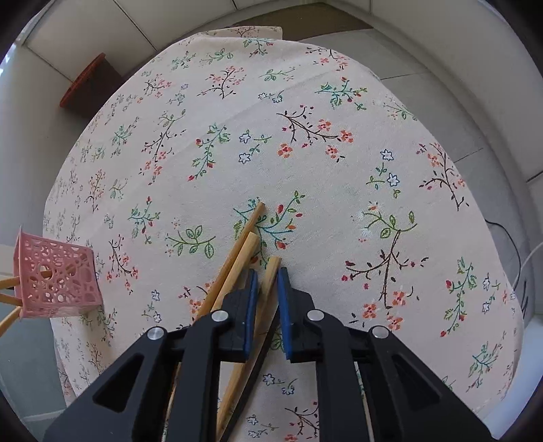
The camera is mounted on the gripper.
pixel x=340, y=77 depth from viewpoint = 143 mm.
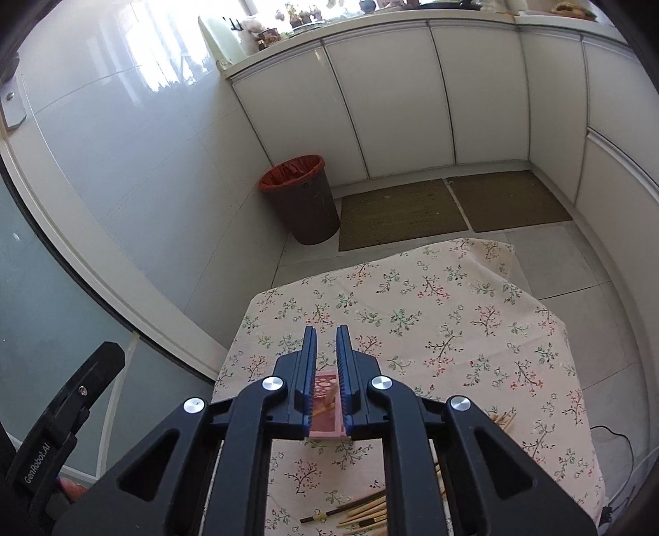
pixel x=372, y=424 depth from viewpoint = 67 mm.
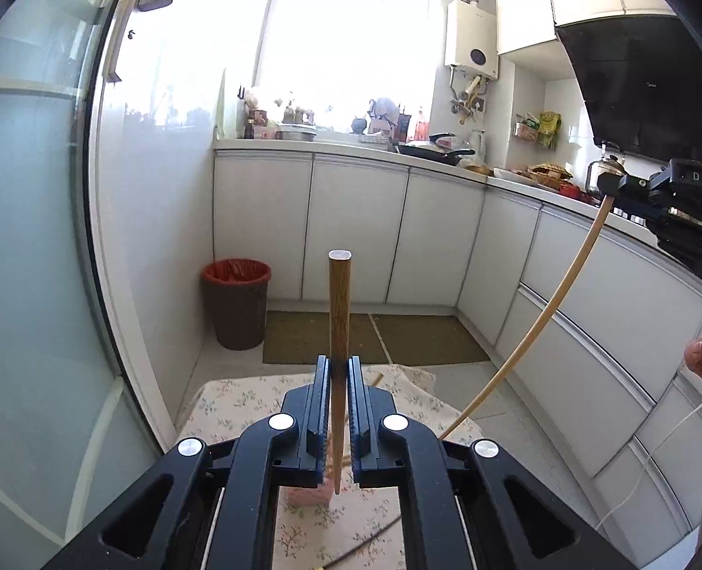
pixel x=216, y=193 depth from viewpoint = 1066 mm.
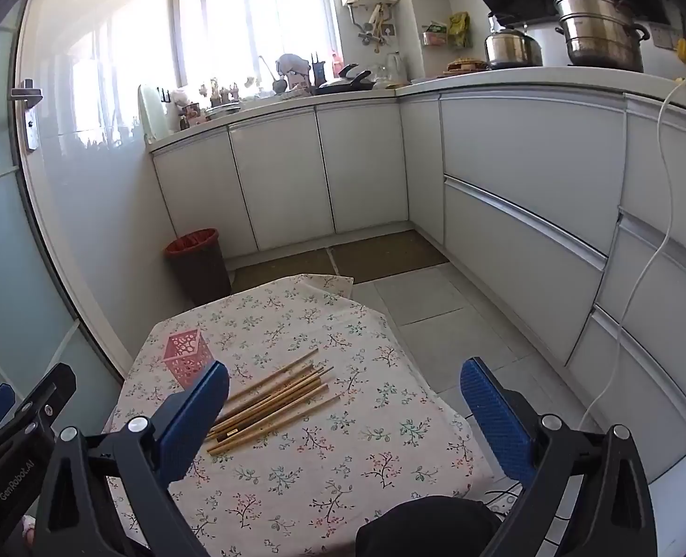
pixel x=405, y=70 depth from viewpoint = 1440 mm.
